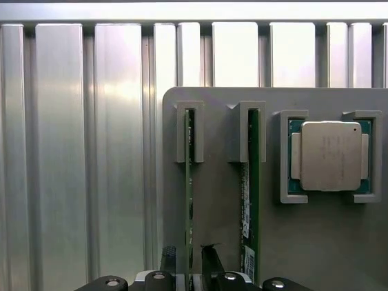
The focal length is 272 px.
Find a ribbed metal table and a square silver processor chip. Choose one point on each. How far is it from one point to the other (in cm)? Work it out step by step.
Ribbed metal table: pixel (61, 172), depth ≈ 18.3 cm
Square silver processor chip: pixel (329, 155), depth ≈ 16.6 cm
Difference in the image plane ≈ 17.2 cm
Depth difference = 18.3 - 16.6 = 1.7 cm
Total distance = √(difference in the image plane² + depth difference²) = √(17.2² + 1.7²) = 17.3 cm
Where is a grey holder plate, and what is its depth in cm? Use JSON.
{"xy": [219, 206], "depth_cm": 17.9}
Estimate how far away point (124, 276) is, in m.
0.19
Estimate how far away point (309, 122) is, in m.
0.17
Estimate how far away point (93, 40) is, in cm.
18.5
